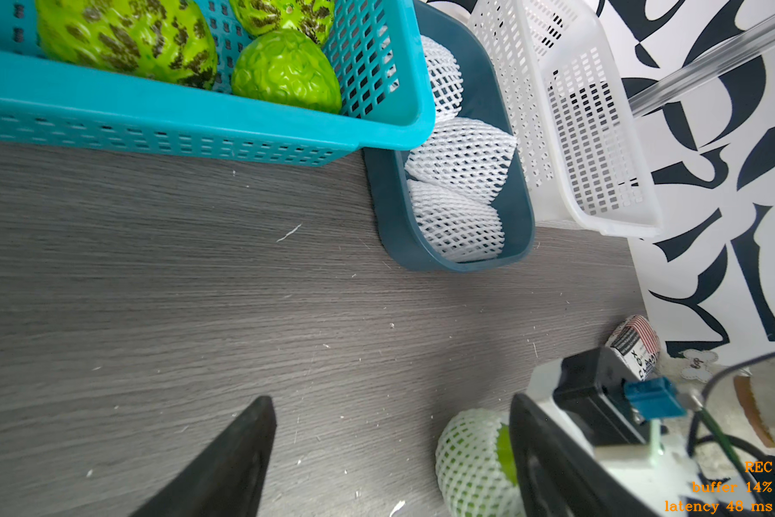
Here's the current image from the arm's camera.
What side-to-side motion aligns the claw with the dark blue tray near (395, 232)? 0.3 inches to the right
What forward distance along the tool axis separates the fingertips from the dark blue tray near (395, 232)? ~6.0 inches
